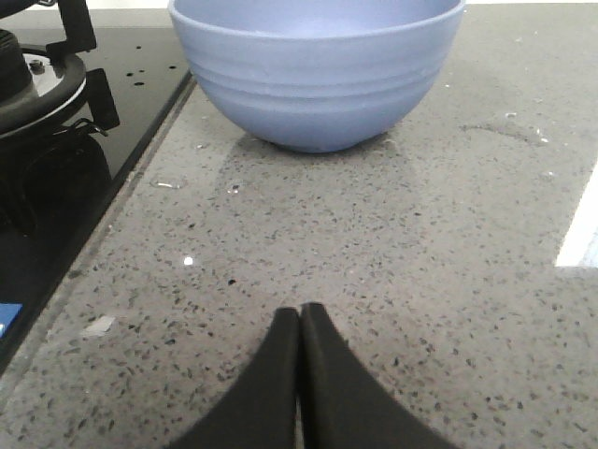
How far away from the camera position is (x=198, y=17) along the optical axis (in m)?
0.268

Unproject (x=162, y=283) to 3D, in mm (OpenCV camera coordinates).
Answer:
(-54, 27, 178)

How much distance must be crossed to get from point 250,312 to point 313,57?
103 mm

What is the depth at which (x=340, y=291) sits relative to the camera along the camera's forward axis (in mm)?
173

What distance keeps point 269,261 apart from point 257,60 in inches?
3.29

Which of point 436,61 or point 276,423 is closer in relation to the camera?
point 276,423

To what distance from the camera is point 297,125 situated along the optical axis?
217 mm

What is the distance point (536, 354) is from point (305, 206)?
112mm

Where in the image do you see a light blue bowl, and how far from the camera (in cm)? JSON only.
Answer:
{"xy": [312, 71], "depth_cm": 19.0}

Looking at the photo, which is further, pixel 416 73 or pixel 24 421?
pixel 416 73

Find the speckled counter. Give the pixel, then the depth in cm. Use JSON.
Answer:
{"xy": [421, 235], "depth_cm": 19.9}

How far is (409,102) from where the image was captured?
22.3 cm

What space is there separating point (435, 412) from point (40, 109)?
0.275 meters

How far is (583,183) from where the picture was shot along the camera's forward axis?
8.93 inches

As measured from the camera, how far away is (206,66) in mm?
213

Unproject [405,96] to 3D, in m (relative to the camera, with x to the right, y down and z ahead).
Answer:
(0.049, -0.056, 0.217)

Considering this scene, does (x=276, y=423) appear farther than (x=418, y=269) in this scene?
No

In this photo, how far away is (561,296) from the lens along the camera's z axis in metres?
0.169

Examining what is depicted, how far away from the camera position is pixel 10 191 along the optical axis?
0.724 feet
